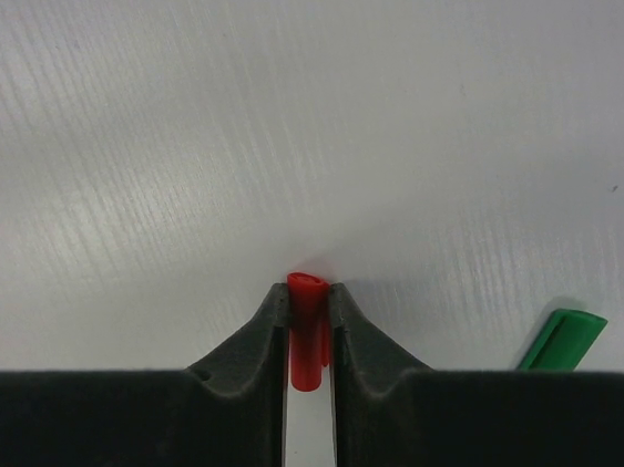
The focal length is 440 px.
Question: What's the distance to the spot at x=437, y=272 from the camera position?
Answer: Around 148 mm.

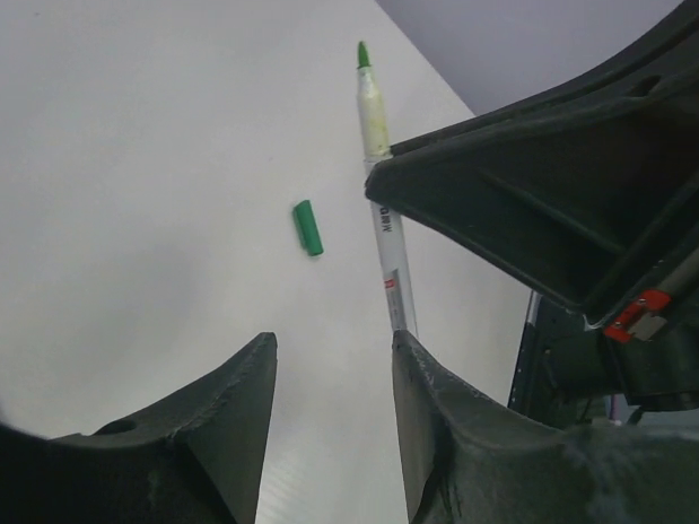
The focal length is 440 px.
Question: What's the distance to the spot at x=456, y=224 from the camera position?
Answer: Around 146 mm.

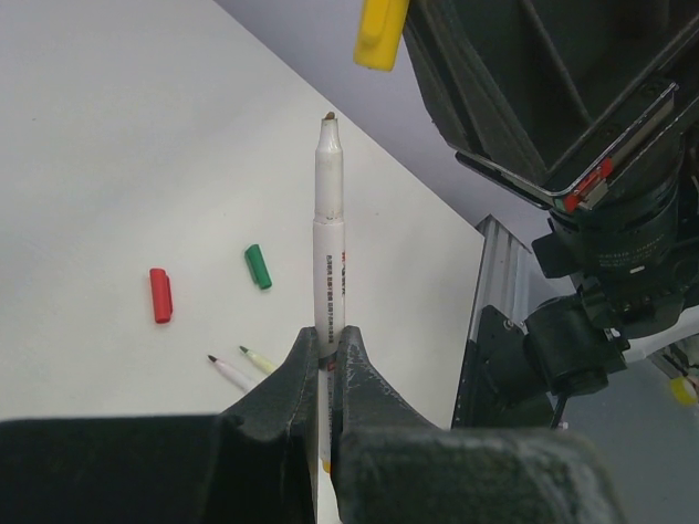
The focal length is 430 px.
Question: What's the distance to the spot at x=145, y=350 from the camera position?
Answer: Around 300 mm.

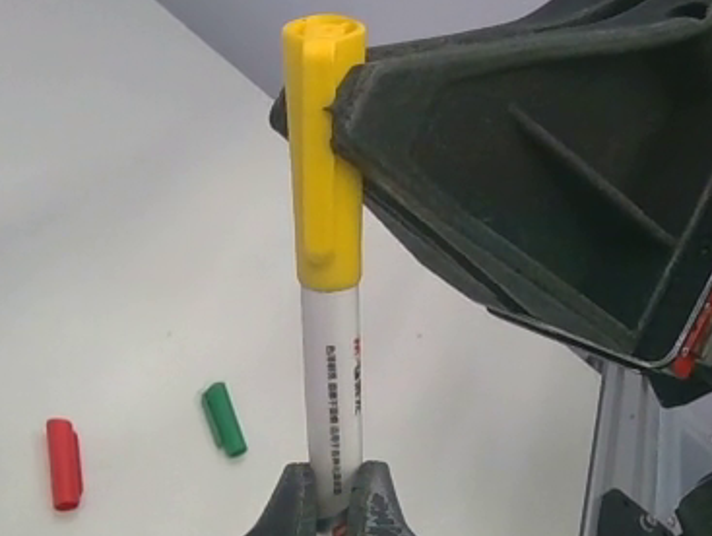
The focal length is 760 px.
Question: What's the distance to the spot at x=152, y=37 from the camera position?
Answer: Around 627 mm.

